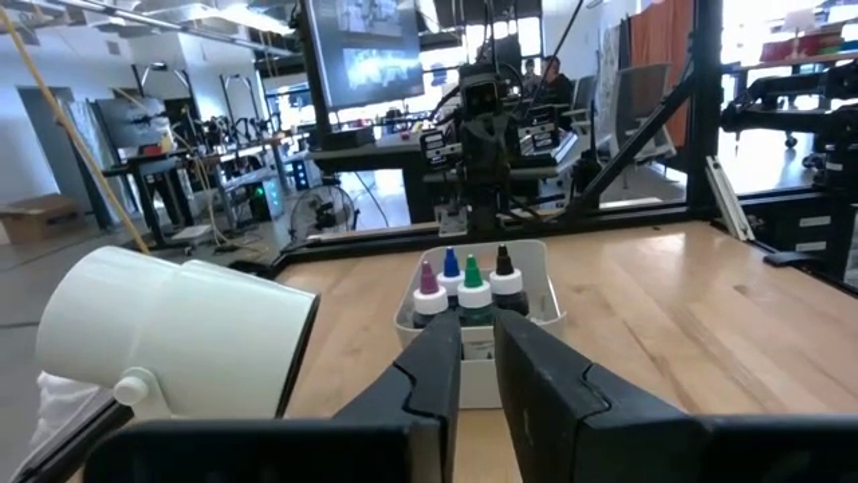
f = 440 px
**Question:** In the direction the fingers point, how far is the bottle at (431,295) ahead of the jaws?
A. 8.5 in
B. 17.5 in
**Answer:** A.

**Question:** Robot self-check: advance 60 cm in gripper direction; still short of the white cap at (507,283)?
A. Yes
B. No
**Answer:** B.

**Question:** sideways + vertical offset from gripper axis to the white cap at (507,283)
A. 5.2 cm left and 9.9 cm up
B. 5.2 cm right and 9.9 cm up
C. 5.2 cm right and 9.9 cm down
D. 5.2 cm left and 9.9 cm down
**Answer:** C.

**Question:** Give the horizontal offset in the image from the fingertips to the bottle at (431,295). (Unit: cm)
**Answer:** 1.2 cm left

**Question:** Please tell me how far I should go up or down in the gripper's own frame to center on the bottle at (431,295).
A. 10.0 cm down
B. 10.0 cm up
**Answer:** A.

